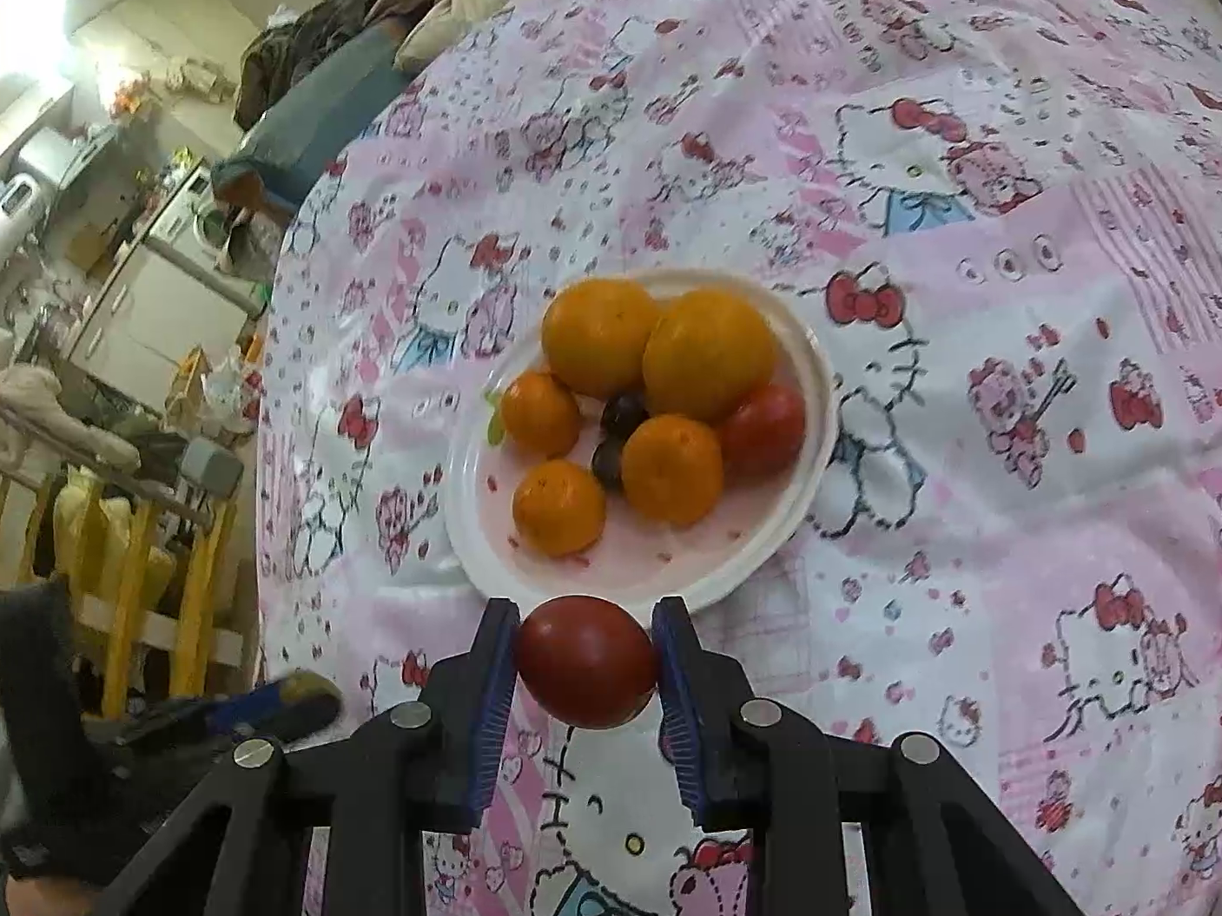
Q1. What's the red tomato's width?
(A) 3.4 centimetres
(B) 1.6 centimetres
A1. A

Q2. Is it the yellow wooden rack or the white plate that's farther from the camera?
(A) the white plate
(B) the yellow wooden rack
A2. B

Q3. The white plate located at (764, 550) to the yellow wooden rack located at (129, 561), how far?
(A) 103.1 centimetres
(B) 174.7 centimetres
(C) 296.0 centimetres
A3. B

